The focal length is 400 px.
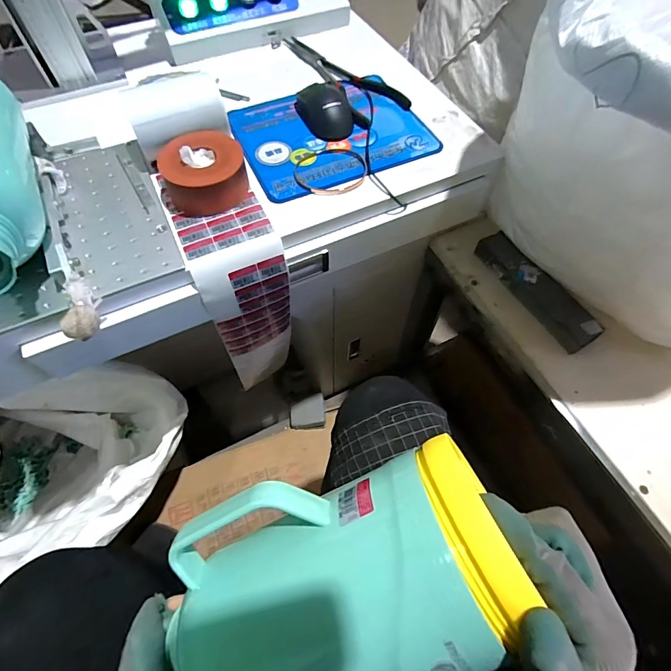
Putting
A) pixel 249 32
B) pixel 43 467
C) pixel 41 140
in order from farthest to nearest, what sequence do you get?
pixel 43 467 → pixel 249 32 → pixel 41 140

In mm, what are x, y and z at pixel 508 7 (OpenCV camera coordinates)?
(311, -590, 723)

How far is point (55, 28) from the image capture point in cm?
54.9

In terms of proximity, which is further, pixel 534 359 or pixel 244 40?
pixel 244 40

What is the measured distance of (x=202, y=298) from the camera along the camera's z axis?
47.3cm

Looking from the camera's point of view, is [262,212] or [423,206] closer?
[262,212]

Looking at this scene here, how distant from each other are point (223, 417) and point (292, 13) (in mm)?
937

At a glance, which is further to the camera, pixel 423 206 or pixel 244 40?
pixel 244 40

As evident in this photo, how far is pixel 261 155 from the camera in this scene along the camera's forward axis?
21.22 inches

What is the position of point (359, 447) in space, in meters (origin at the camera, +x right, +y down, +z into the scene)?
(0.026, 0.121, 0.432)

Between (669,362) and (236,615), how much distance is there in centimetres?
58.5

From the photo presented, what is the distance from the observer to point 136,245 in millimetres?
457

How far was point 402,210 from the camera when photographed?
530 millimetres

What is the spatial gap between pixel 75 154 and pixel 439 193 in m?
0.488

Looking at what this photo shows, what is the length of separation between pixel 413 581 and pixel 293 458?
686 millimetres

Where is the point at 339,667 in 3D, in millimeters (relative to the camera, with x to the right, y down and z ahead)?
(2, 190, 230)

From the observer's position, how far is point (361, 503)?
26.2cm

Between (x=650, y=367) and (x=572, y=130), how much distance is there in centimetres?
32.6

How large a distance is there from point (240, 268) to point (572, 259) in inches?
15.54

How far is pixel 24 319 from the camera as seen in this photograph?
410 millimetres

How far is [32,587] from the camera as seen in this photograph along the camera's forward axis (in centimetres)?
37.0

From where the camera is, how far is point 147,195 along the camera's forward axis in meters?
0.486

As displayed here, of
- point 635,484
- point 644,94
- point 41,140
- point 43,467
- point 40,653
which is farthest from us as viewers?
point 43,467
